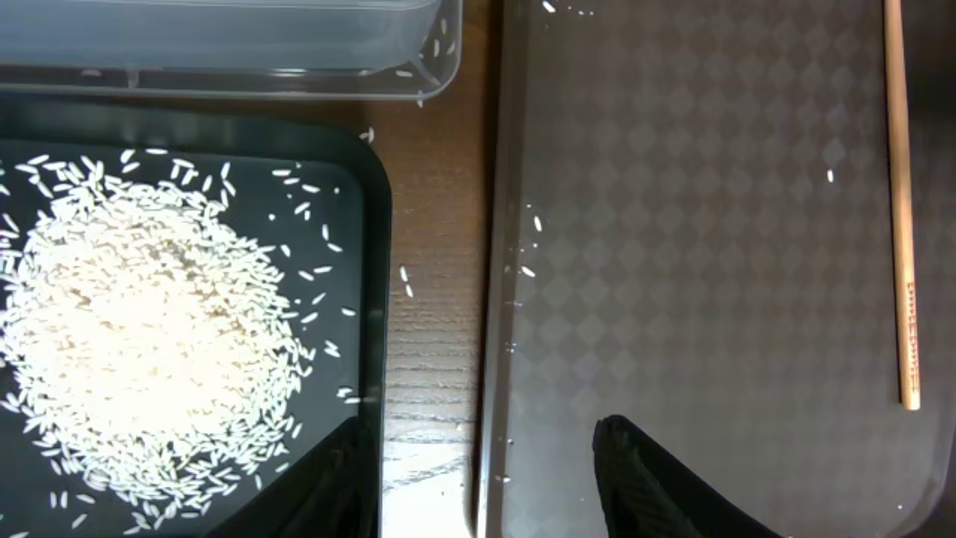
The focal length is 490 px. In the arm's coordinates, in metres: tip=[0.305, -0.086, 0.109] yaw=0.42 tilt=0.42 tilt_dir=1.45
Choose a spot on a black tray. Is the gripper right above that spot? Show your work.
Black tray: at (67, 129)
Going straight down, the gripper lands at: (417, 319)
Error right in the image ≈ -0.126 m
Error up in the image ≈ 0.074 m
Image right, in the arm's axes = (cos(yaw), sin(yaw)) = (cos(0.42), sin(0.42)) = (0.913, 0.408)
Image up, in the arm's axes = (-sin(yaw), cos(yaw)) = (-0.408, 0.913)
Move = error right × image right + error up × image up = -0.126 × (0.913, 0.408) + 0.074 × (-0.408, 0.913) = (-0.145, 0.016) m
Goal = tip + move = (0.305, -0.086) + (-0.145, 0.016) = (0.160, -0.070) m
Distance to move = √((-0.145)² + 0.016²) = 0.146 m
Lined up (within 0.02 m)? 0.146 ≥ 0.02, so no
